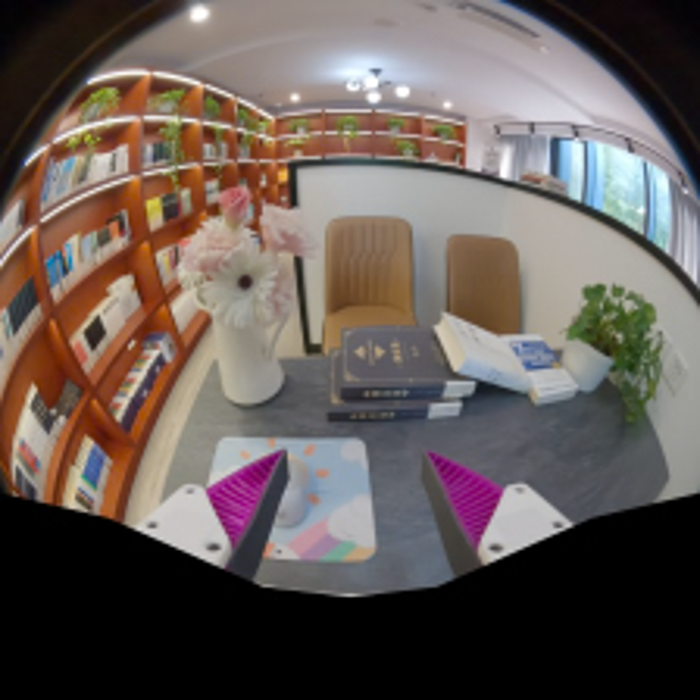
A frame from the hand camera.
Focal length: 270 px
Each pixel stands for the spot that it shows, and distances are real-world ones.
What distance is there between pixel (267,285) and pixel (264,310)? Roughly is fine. about 3 cm
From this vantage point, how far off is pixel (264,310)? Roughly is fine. about 34 cm
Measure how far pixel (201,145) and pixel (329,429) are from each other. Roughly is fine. about 237 cm
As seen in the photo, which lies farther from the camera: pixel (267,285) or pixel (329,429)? pixel (329,429)
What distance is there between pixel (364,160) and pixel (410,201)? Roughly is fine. about 31 cm
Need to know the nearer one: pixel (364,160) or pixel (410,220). pixel (364,160)
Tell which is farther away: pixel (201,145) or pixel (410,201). pixel (201,145)
